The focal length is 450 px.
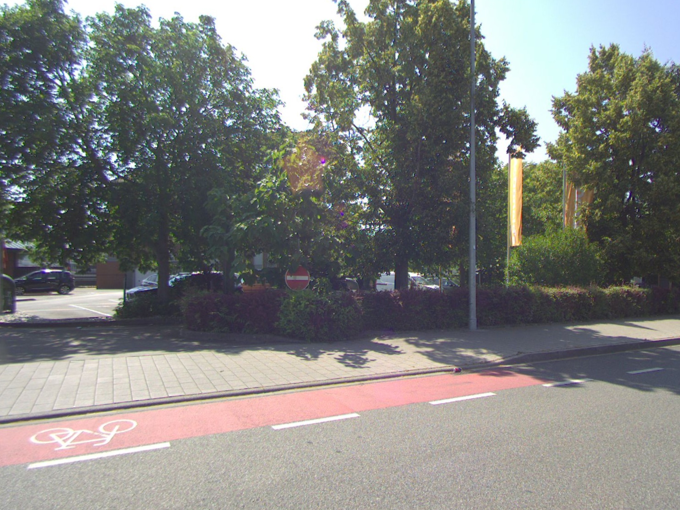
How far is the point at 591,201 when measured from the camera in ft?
59.1

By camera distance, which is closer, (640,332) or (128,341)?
(128,341)

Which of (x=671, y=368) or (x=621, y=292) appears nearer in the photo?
(x=671, y=368)

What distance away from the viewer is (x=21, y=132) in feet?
43.7

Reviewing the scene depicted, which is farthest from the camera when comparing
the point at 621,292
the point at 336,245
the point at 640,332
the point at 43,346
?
the point at 621,292

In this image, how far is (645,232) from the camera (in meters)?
18.0

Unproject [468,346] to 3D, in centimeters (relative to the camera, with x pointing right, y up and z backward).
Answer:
(250, -170, -857)

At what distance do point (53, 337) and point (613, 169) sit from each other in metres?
19.5

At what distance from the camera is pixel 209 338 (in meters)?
10.1

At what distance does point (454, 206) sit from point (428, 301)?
8.16ft

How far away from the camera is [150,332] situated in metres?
11.2

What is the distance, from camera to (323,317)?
31.8ft

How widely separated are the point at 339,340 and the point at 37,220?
1076 cm

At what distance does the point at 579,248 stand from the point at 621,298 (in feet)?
7.41

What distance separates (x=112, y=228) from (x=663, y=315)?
61.9 feet

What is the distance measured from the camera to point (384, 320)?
35.2 feet

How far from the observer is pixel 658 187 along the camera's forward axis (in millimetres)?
16200

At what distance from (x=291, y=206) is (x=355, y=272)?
9.58ft

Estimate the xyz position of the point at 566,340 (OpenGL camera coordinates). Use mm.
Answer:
(4847, -1743, -9357)

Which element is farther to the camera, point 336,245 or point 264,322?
point 336,245

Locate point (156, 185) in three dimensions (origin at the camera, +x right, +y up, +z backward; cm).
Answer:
(-578, 212, -1458)

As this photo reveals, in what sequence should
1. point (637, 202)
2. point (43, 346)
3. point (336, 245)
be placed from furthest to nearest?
point (637, 202)
point (336, 245)
point (43, 346)

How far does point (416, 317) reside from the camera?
35.3ft
